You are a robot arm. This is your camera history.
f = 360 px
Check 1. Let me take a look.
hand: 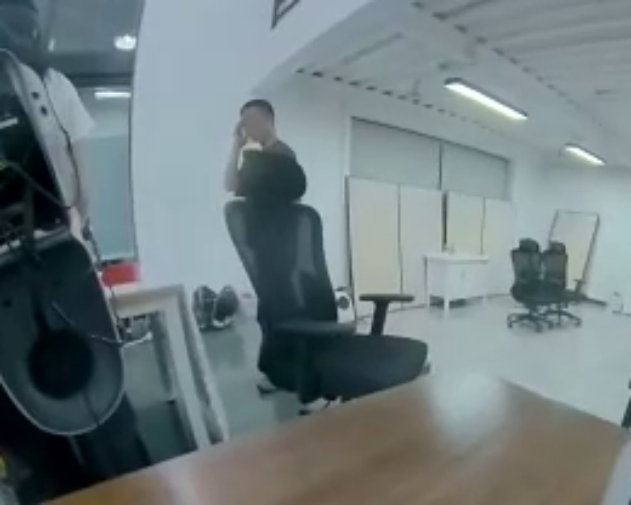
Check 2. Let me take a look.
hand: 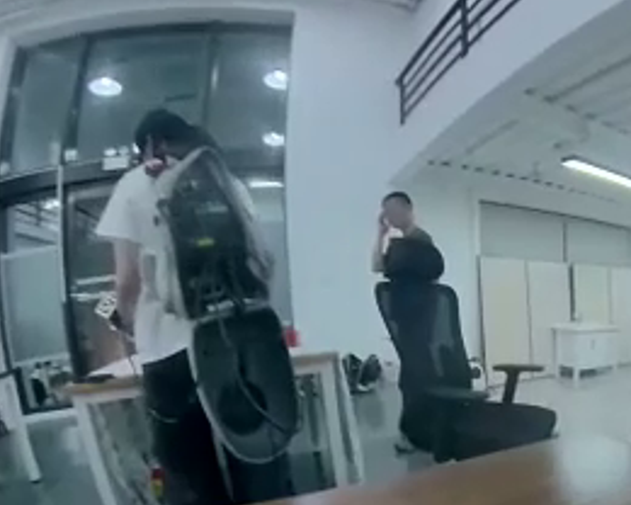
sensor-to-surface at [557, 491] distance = 0.26m
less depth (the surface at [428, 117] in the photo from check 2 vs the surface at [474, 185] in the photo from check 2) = the surface at [428, 117] in the photo from check 2
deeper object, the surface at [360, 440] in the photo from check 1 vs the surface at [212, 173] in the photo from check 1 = the surface at [212, 173] in the photo from check 1
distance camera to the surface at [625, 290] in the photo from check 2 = 4.52m
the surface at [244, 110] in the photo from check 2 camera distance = 4.34m
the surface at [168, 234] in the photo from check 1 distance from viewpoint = 3.70m
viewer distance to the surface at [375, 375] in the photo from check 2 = 3.57m
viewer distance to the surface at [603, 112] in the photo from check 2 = 2.48m
